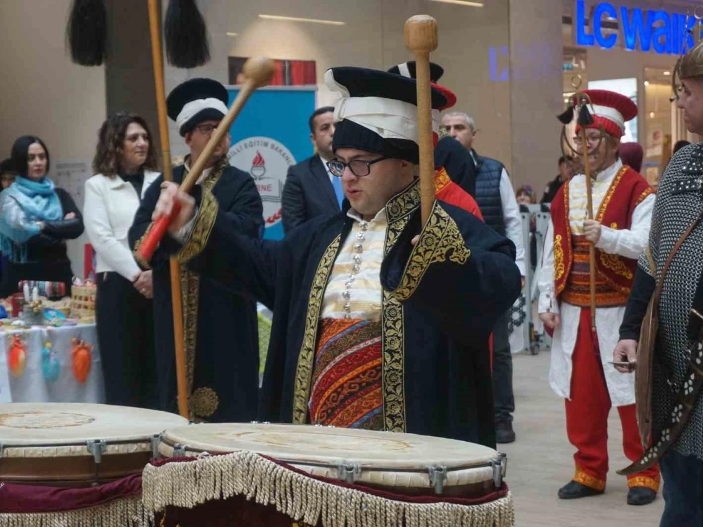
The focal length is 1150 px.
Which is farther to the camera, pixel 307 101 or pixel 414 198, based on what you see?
pixel 307 101

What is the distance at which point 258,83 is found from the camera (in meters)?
2.90

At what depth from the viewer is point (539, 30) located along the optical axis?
1415 centimetres

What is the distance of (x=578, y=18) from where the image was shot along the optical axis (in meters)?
15.4

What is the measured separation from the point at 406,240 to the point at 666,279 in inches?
42.4

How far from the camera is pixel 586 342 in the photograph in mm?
5354

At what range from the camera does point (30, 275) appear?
705 centimetres

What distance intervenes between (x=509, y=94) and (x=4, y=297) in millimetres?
7973

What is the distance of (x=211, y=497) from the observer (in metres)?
2.18

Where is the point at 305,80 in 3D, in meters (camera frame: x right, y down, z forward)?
(-0.47, -1.88, 11.78)

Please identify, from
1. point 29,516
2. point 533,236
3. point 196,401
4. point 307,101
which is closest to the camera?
point 29,516

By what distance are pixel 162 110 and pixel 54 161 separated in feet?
30.4

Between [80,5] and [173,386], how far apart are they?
1.60 metres

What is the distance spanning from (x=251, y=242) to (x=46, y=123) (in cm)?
1008

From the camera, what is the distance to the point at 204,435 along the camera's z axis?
7.74ft

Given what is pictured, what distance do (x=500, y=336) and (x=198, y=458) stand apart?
203 inches

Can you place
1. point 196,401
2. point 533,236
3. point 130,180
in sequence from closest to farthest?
point 196,401 < point 130,180 < point 533,236

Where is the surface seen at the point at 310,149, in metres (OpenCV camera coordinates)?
(-0.29, -0.80, 8.12)

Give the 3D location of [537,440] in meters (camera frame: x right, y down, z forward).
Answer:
(1.10, 1.05, 6.82)

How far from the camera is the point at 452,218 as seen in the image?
8.99 ft

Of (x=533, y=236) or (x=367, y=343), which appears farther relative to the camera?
(x=533, y=236)

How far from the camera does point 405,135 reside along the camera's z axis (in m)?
2.86

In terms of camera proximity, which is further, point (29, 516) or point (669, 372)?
point (669, 372)
